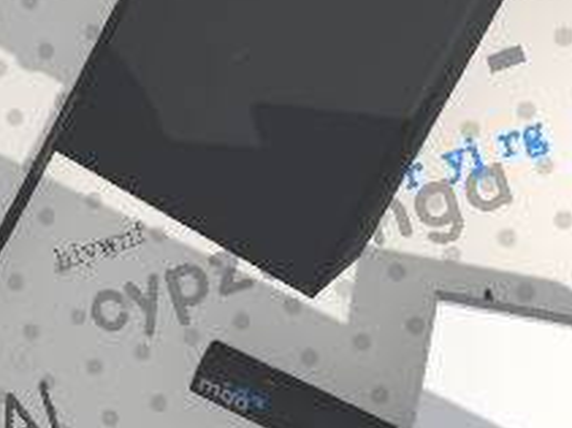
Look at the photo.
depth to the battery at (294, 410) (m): 0.230
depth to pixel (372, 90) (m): 0.149
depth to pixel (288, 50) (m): 0.151
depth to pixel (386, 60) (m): 0.148
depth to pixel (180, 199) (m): 0.155
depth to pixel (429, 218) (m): 0.237
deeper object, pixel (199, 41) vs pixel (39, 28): pixel (39, 28)
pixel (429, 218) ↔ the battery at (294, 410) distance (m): 0.057
